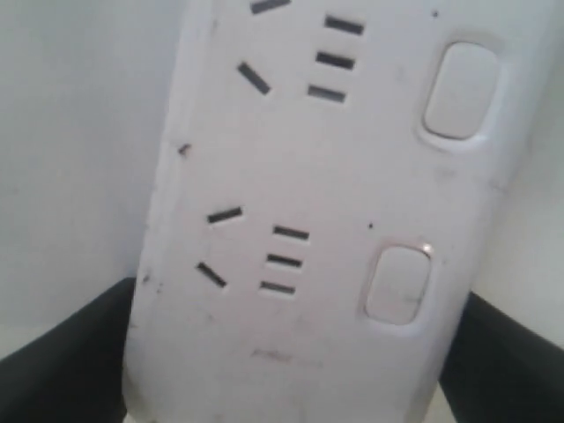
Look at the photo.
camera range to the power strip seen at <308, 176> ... 8 cm
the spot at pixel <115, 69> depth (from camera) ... 11 cm
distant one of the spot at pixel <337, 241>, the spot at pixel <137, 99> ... the spot at pixel <137, 99>
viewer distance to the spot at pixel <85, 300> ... 13 cm
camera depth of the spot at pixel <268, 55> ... 7 cm
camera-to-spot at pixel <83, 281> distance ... 12 cm
